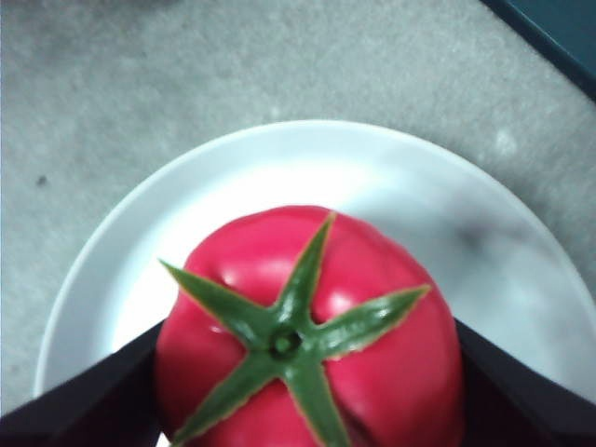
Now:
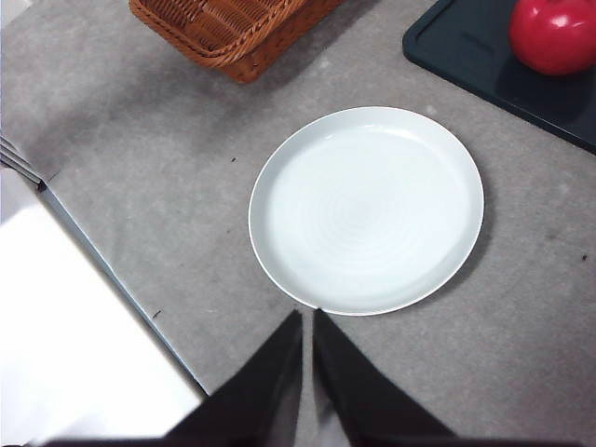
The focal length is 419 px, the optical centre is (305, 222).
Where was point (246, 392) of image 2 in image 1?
on the gripper
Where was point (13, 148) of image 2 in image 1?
out of view
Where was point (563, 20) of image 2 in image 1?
out of view
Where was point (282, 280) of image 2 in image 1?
out of view
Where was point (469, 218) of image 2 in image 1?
out of view
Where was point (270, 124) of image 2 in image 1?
[131, 104]
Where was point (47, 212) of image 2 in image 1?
out of view
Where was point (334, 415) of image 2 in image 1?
on the gripper
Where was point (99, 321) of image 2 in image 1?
out of view
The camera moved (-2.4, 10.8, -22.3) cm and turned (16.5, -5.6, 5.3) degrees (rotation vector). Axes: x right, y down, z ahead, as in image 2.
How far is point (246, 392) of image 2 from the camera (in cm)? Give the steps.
In image 1: it moves with the camera, so can't triangulate
Depth ~ 7.8 cm
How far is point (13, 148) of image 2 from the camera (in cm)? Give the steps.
In image 1: out of view, so can't triangulate
Depth ~ 50.6 cm
